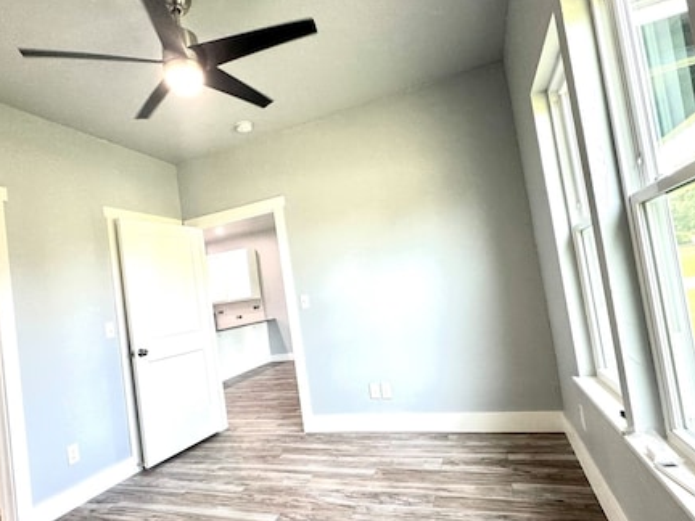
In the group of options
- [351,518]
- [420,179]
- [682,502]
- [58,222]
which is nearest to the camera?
[682,502]

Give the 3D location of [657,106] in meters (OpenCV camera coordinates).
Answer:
(0.88, -0.44, 1.31)

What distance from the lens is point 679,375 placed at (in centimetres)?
135

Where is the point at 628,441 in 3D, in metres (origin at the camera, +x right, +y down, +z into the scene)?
(0.93, 0.61, 1.47)

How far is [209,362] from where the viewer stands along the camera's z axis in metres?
3.79

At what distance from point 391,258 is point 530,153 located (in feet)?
3.96

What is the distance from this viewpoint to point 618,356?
1475 mm

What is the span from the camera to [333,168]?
3548 millimetres

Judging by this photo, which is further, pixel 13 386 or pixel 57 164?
pixel 57 164

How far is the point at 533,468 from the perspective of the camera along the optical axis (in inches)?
97.1

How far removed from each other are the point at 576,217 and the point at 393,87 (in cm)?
173

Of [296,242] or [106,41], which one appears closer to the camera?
[106,41]

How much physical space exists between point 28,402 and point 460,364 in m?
2.96

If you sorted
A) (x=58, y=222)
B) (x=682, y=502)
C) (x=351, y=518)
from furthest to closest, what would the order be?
(x=58, y=222), (x=351, y=518), (x=682, y=502)

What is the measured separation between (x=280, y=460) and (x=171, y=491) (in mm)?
774

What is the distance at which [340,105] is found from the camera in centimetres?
341

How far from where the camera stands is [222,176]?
3.86 meters

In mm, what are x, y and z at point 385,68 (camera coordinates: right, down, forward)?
(238, -1331, 2965)

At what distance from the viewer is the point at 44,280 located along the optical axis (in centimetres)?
256

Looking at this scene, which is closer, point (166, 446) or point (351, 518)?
point (351, 518)

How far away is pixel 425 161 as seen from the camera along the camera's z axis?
333 cm

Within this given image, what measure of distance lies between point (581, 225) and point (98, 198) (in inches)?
129

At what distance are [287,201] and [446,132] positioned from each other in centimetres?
141
